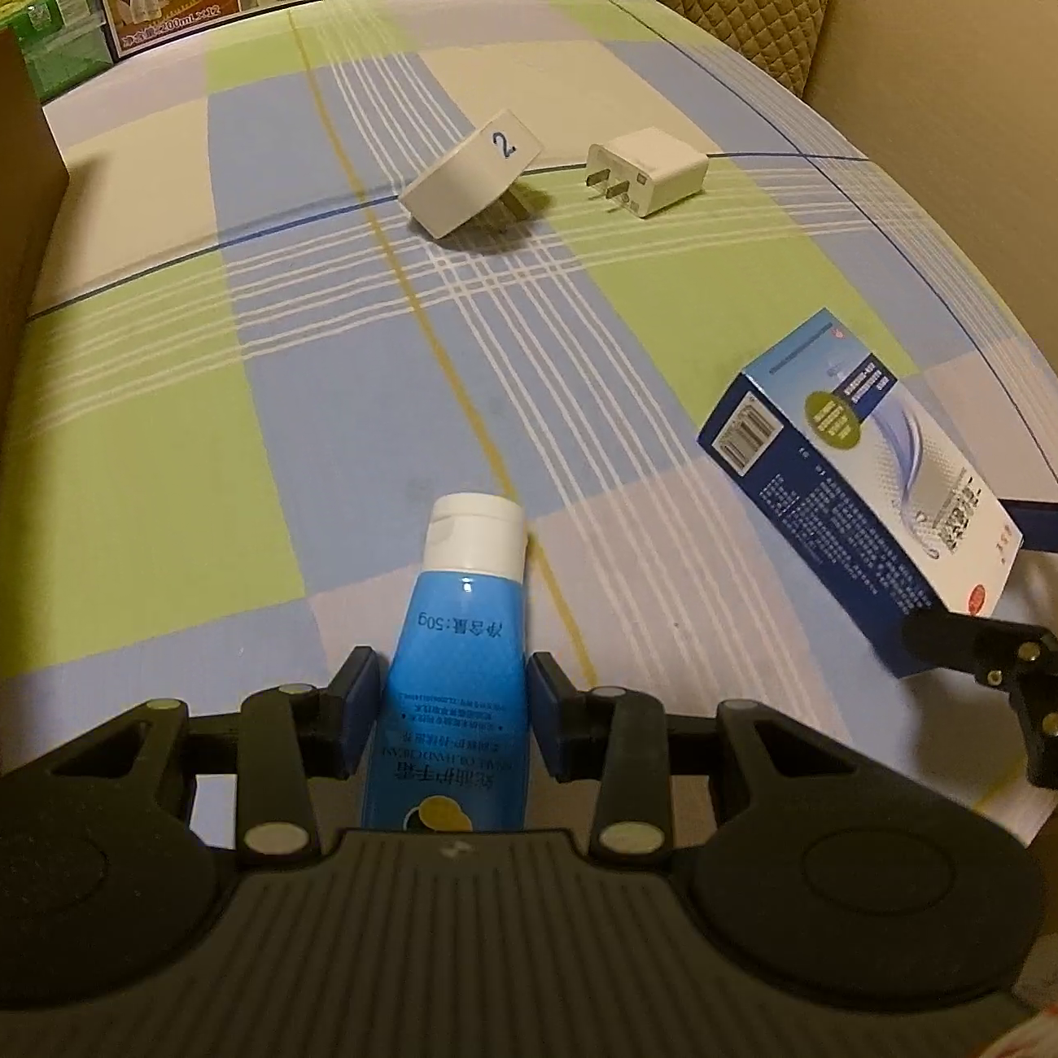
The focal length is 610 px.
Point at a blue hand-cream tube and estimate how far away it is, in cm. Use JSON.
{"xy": [451, 751], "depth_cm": 12.9}
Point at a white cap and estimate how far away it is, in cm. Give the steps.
Position in the image: (473, 534)
Edge pixels: (428, 528), (525, 540)
Apparent size = √((525 - 428)² + (540 - 528)²) = 98 px
Real size ≈ 2.6 cm
Distance = focal length · real size / apparent size = 610 · 2.6 / 98 = 16.2 cm
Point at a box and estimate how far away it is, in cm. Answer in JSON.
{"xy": [830, 446], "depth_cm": 15.9}
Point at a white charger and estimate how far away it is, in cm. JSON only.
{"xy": [644, 170], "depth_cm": 24.1}
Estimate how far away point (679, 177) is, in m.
0.250
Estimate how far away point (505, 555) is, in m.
0.156
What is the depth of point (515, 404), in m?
0.211
